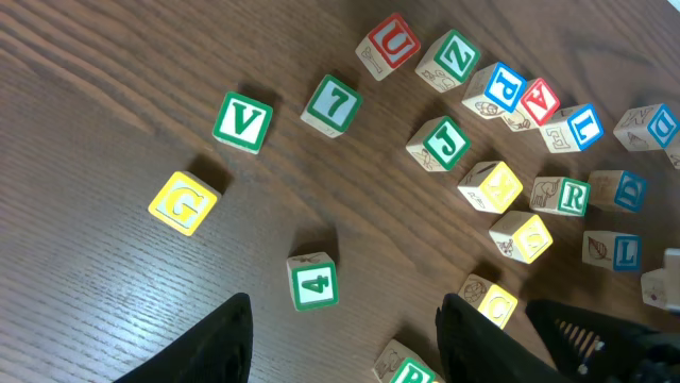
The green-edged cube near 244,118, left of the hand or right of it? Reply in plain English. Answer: Relative to the end effector, the green-edged cube near 244,118 falls on the left.
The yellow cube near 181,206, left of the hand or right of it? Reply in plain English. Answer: Relative to the end effector, the yellow cube near 181,206 falls on the left.
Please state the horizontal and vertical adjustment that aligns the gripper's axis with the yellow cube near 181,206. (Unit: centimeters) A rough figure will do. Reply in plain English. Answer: Aligning the claw with the yellow cube near 181,206 in the tool frame takes 10 cm left and 3 cm down.
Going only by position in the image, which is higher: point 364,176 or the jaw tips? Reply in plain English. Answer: In the image, point 364,176 appears higher than the jaw tips.
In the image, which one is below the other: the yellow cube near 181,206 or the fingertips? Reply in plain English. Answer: The fingertips appear below the yellow cube near 181,206 in the image.
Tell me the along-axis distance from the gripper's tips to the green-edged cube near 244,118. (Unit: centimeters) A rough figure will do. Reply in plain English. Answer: The fingertips would come level with the green-edged cube near 244,118 after a forward move of 14 cm.
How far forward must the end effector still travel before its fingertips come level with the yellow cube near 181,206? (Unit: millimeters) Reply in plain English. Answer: The yellow cube near 181,206 lies ahead of the gripper tips, along the gripper axis, by 113 mm.
